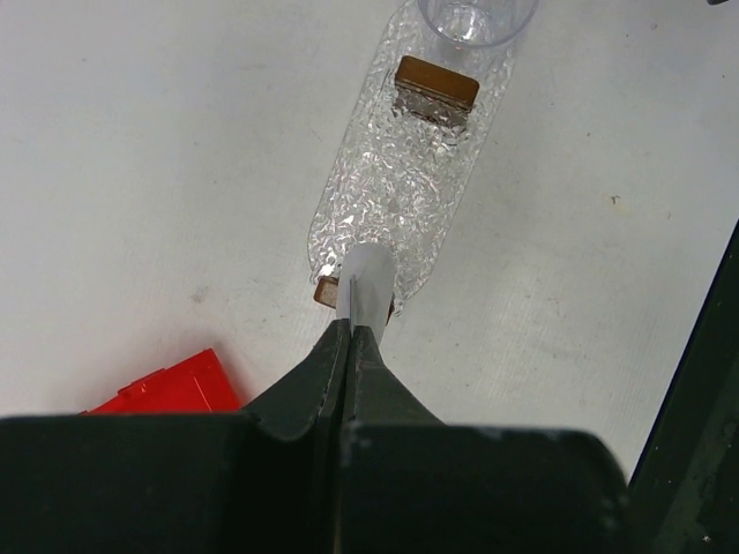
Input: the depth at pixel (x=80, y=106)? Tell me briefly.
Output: Close to 42.2 centimeters.
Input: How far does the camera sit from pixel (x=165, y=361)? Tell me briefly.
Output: Close to 44.0 centimeters.
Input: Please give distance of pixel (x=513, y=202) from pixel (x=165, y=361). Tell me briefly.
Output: Estimated: 36.0 centimeters.
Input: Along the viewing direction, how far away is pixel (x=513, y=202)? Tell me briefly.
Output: About 40.3 centimeters.
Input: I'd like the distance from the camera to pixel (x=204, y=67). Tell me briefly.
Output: About 41.1 centimeters.
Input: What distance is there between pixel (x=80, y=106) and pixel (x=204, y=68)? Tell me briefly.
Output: ~12.6 centimeters
